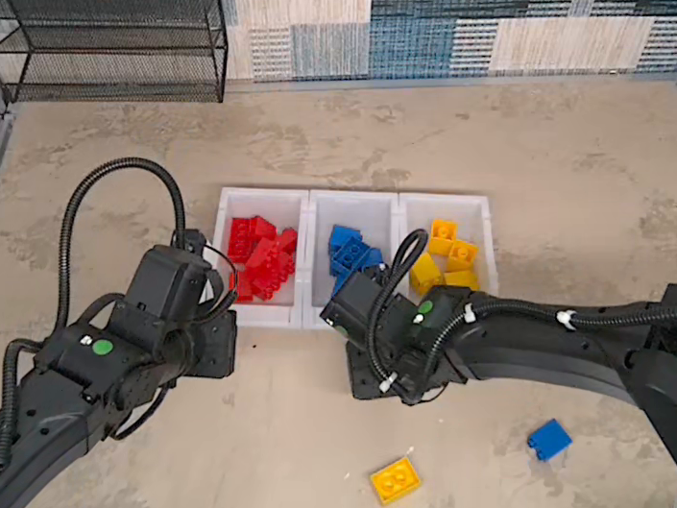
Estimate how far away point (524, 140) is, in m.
1.167
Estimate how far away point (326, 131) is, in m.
1.167
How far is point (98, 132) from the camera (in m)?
1.174
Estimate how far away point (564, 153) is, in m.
1.135
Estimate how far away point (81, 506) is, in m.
0.821
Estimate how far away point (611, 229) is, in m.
1.041
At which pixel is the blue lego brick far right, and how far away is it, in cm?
(549, 439), 85.2 cm
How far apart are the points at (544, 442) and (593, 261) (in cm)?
27.2
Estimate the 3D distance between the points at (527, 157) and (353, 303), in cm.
53.4
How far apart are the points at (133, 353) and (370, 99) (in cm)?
72.3
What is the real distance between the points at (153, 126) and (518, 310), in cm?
74.9
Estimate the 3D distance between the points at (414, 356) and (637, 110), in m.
0.754
